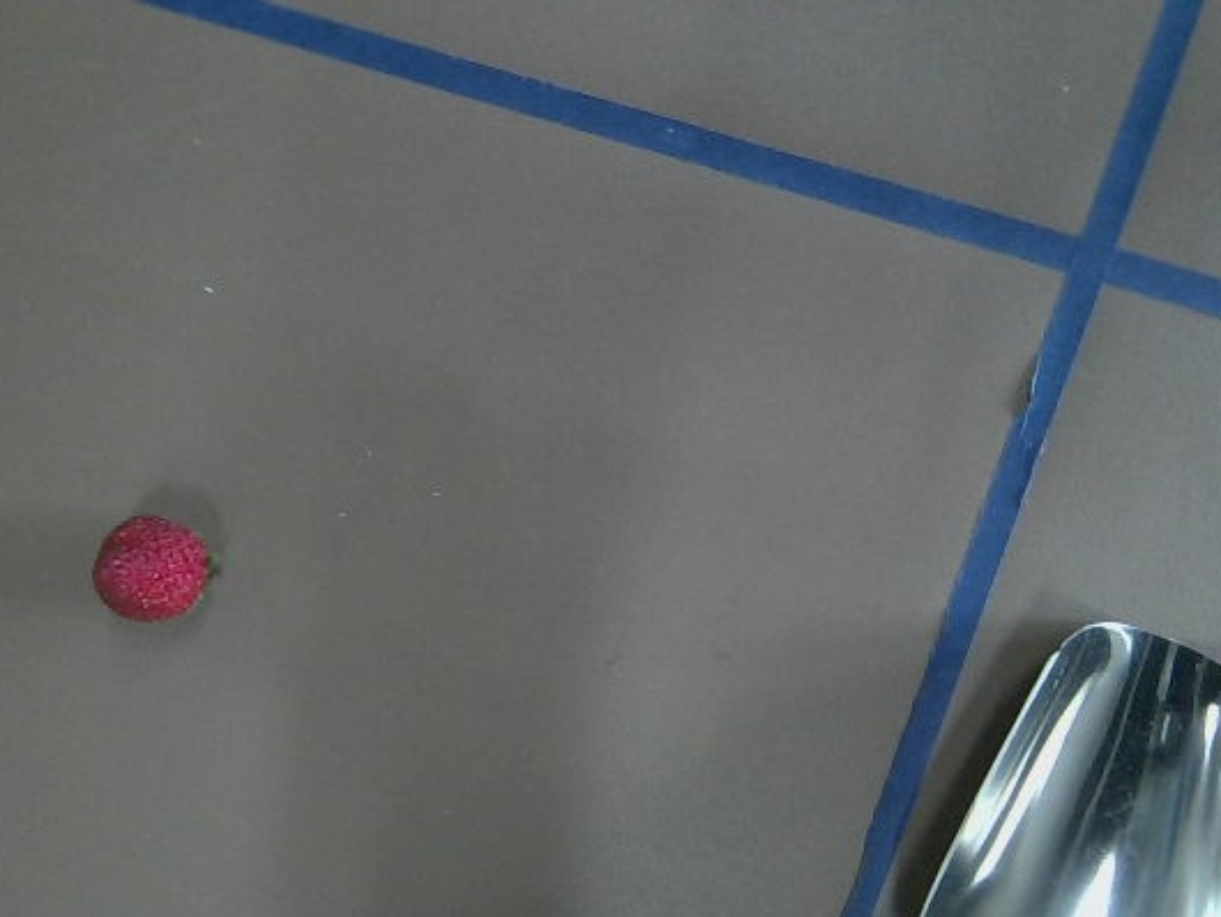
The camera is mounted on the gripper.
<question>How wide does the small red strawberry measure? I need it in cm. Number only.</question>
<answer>3.0</answer>
